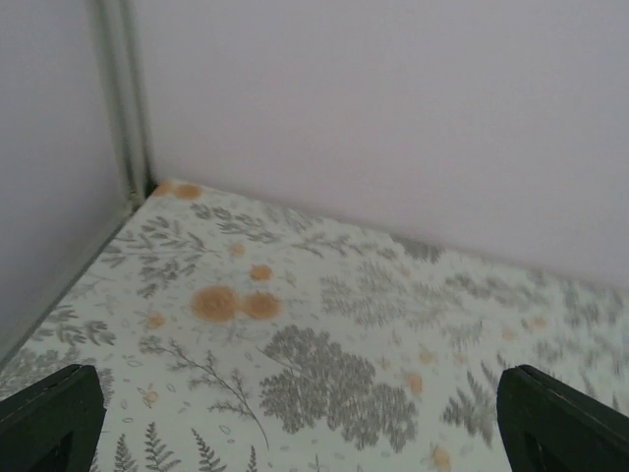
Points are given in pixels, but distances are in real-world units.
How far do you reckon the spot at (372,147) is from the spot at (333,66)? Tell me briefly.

Estimated: 8.7 centimetres.

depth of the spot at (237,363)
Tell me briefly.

Looks like 33.1 centimetres.

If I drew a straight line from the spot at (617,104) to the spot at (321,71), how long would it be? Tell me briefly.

Best guess: 23.7 centimetres.

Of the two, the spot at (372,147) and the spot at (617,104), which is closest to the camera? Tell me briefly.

It looks like the spot at (617,104) is nearer.

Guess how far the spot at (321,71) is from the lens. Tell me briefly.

37.5 centimetres or so.

